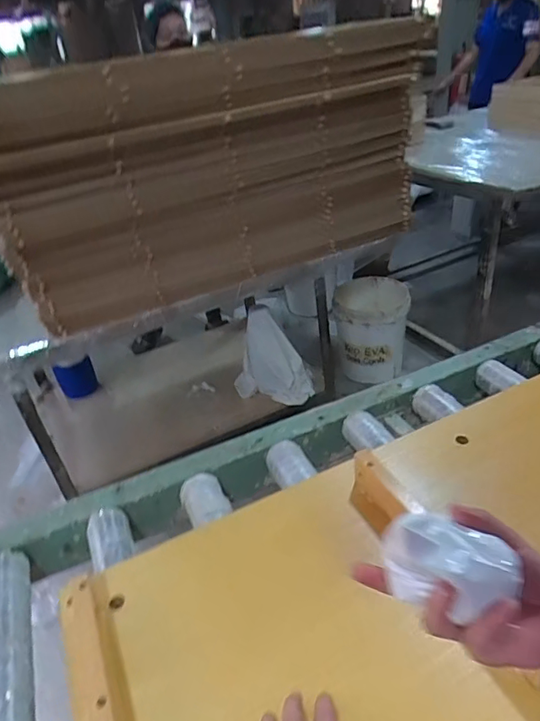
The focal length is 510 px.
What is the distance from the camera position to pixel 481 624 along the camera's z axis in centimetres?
33.3

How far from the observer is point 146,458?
1.678 m

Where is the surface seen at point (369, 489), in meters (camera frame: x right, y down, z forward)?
(0.138, 0.178, 0.701)

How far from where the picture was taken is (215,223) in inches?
50.21

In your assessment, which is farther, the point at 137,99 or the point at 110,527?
the point at 137,99

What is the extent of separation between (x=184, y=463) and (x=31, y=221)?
2.060 feet

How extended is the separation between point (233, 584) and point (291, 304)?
195.2 centimetres

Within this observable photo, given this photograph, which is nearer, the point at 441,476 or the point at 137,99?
the point at 441,476

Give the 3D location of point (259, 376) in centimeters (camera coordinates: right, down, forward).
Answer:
(-4.0, 6.0, 184.8)

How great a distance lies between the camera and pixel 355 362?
6.852ft

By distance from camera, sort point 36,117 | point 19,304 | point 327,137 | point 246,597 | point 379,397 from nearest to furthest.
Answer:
1. point 246,597
2. point 379,397
3. point 36,117
4. point 327,137
5. point 19,304

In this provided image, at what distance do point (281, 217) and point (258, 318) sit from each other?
1.466 feet

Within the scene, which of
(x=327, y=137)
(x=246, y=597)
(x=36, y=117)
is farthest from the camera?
(x=327, y=137)

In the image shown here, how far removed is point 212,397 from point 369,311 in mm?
677

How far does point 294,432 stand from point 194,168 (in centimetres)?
65.6

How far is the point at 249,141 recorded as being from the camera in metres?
1.151

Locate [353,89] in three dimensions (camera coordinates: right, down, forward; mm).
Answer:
(191, -620, 1157)

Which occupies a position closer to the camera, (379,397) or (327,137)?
(379,397)

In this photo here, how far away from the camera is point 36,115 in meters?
1.023

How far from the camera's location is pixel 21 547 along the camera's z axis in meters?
0.740

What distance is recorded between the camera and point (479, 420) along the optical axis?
80.1cm

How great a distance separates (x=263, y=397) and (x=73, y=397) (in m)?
0.754

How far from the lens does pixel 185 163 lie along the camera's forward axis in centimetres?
112.6
